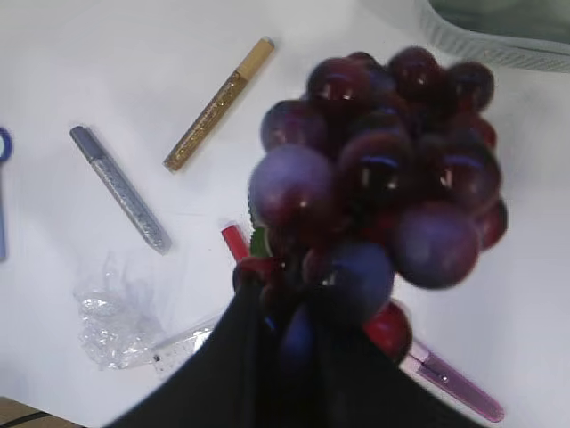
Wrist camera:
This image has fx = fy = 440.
What depth would a depth sensor at the camera report for the surface at (267, 327)? Tell me briefly. About 9.4 cm from the camera.
How far away does the surface at (435, 17) sit from the point where this was shot? Tell me briefly. 24.0 cm or so.
If I drew a straight line from the surface at (62, 92) to the surface at (60, 382), how long would it be? Tell me briefly. Estimated: 26.0 cm.
What's the z-distance of the surface at (62, 92) from the camera? Tell me briefly. 38.4 cm, roughly.
What's the depth of the surface at (60, 382) in this frame? Answer in a sentence. The depth is 40.0 cm.
is the surface at (44, 238) closer than 82 cm to the camera
Reply YES or NO. YES
How much distance separates the camera from the surface at (18, 376)? Tell me briefly. Approximately 40.8 cm.
What is the Euclidean distance between the surface at (44, 238) and the surface at (267, 327)? Tell me briefly. 37.0 cm or so.
